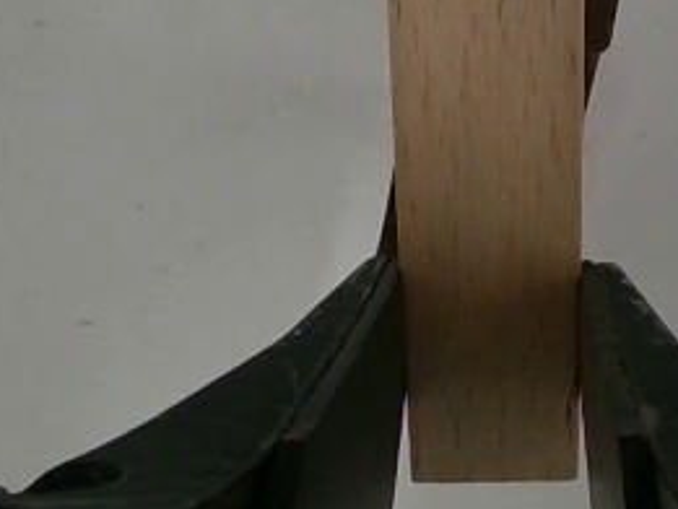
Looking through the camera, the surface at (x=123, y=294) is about 0.287m away.
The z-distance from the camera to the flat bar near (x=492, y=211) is 0.139m.
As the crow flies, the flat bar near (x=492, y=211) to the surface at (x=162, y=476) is 0.073m.
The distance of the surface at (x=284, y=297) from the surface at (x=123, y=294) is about 0.043m.
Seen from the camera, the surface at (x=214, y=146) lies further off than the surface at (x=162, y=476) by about 0.187m.
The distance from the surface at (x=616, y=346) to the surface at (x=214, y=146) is 0.175m.
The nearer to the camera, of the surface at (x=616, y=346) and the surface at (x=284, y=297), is the surface at (x=616, y=346).
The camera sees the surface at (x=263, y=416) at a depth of 0.092m.
